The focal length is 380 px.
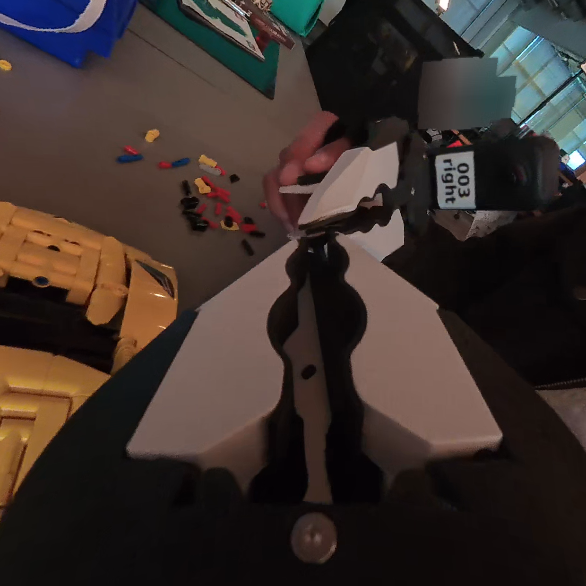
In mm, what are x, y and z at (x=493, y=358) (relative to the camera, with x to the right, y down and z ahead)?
(44, 14, 80)

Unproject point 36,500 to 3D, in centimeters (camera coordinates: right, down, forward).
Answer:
(-3.8, 3.1, 6.2)

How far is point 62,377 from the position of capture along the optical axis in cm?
13.8

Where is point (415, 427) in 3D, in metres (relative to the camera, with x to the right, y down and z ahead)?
(0.022, 0.024, 0.067)

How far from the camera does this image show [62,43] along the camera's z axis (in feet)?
1.126

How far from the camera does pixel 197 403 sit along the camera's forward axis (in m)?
0.075

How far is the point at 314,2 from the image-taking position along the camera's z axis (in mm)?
1105

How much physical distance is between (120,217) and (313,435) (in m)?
0.211

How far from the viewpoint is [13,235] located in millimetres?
189

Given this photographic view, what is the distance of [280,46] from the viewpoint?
95.4cm

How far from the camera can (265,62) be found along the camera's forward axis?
0.765m

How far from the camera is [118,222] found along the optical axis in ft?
0.936

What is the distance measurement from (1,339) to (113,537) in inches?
5.38

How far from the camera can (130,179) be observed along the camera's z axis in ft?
1.050
